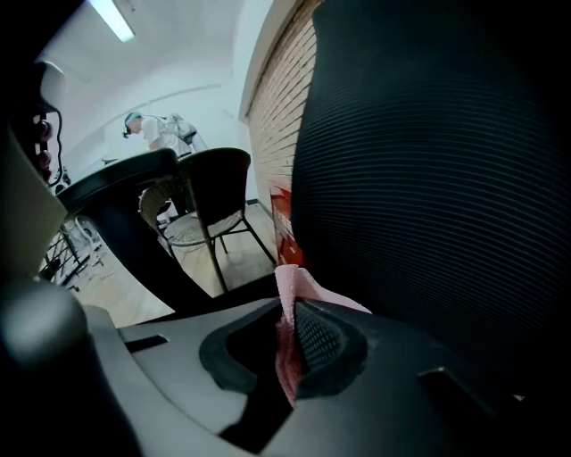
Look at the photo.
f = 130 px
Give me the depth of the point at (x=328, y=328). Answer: Approximately 6.5cm.
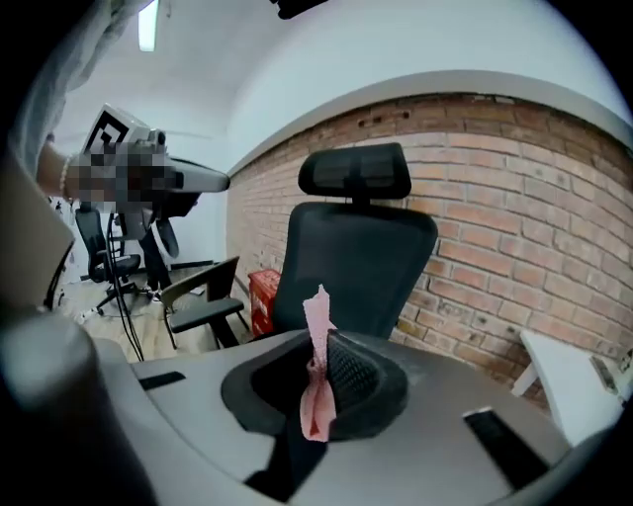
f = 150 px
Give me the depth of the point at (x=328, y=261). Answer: Approximately 57.0cm.
